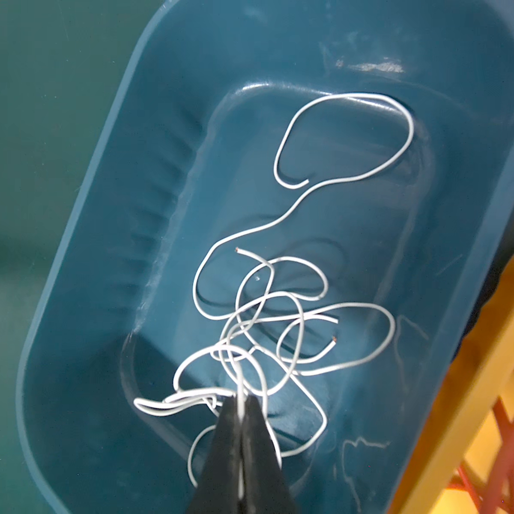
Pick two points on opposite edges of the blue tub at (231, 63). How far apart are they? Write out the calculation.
True size ~ 16.6 cm
Edges: (84, 179), (464, 324)
Apparent size = sqrt((464 - 84)**2 + (324 - 179)**2) = 407 px
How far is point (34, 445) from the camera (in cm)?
14.0
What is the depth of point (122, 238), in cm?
16.7
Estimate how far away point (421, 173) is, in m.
0.15
